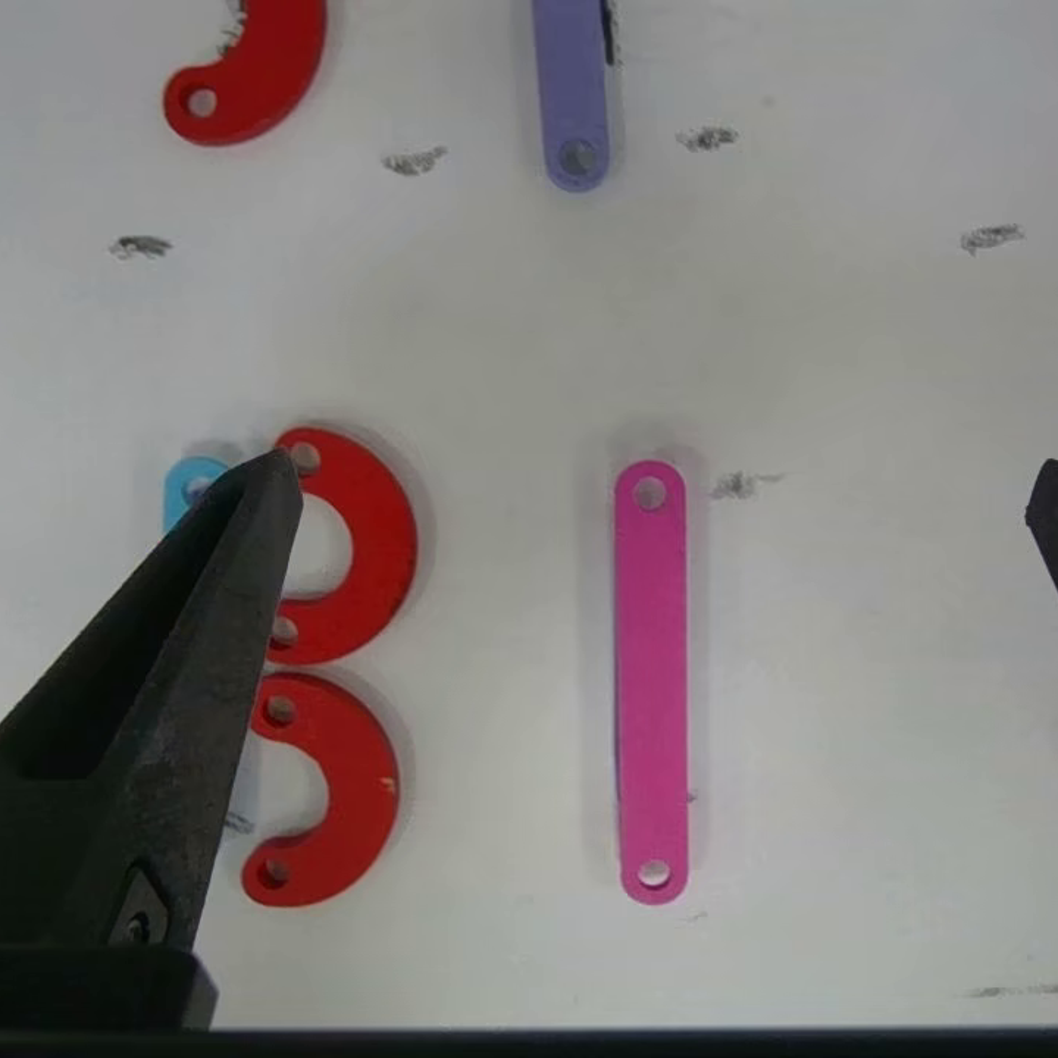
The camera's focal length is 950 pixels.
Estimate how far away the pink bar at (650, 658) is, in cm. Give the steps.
Real size ~ 13.0 cm
Endpoints: (650, 462), (652, 904)
Apparent size = sqrt((652 - 650)**2 + (904 - 462)**2) = 442 px
Distance from the camera = focal length * real size / apparent size = 950 * 13.0 / 442 = 27.9 cm
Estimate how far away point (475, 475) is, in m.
0.274
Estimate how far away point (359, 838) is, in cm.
27.8
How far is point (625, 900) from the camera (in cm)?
29.1
